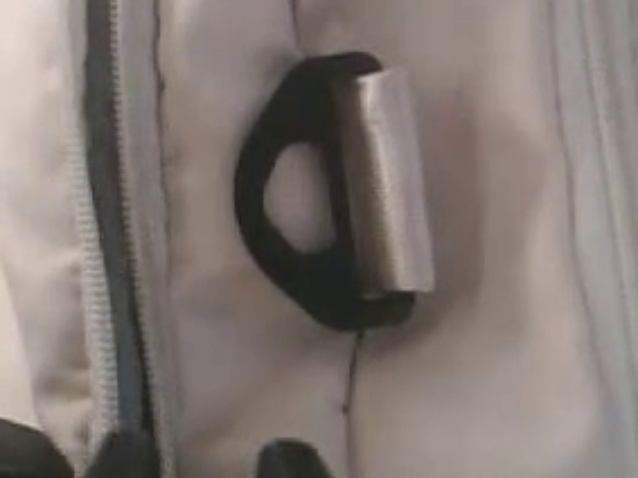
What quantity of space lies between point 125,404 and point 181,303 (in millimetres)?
22

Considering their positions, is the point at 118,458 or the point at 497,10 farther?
the point at 497,10

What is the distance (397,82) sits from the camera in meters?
0.197

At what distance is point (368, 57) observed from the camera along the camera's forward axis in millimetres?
200

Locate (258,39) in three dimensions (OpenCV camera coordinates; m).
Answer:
(-0.011, -0.037, 0.203)

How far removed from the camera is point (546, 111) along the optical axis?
0.642 feet

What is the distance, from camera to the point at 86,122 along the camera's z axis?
20.3 centimetres

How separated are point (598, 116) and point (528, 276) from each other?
0.030 m

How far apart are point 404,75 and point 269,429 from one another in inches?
2.62

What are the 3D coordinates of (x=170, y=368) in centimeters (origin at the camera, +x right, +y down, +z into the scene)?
(-2.6, 2.3, 19.5)

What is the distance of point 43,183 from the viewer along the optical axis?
207 mm

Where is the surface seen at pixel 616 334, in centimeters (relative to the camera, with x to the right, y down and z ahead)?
(4.8, 1.6, 18.9)

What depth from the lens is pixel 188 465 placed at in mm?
190

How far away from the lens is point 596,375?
0.616 ft

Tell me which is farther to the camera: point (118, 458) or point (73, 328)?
point (73, 328)

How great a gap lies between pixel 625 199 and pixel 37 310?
0.105m

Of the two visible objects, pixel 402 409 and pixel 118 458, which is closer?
pixel 118 458

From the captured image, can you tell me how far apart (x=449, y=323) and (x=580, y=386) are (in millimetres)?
25

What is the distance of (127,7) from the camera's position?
0.201 m

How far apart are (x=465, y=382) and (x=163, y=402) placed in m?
0.052

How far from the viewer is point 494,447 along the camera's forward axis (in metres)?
0.188
